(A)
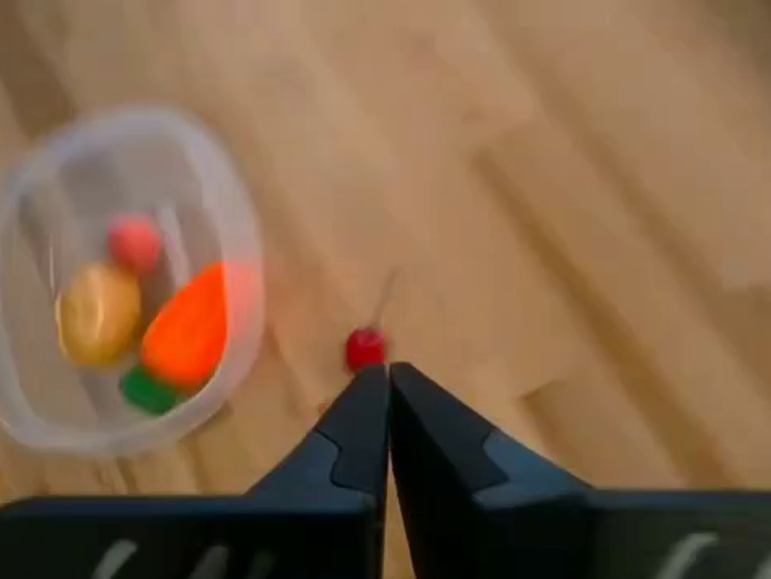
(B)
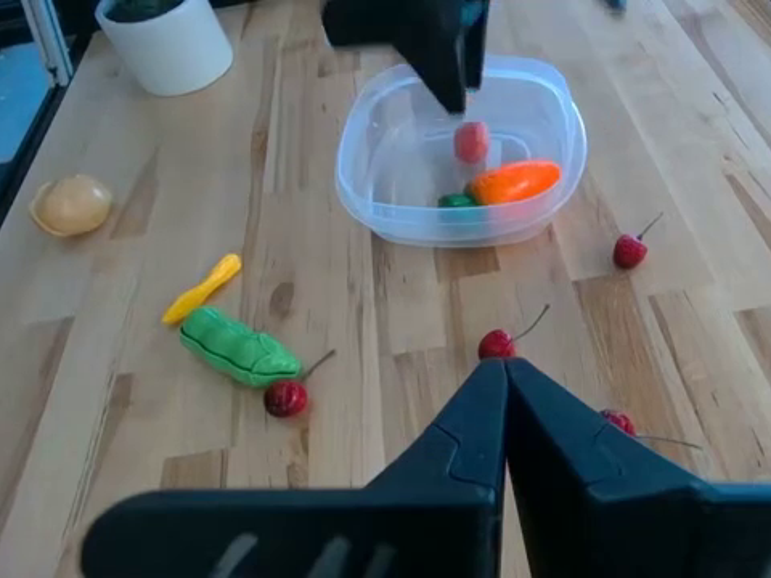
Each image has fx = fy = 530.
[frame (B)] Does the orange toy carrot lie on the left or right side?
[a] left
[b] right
b

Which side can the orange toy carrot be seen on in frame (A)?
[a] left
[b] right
a

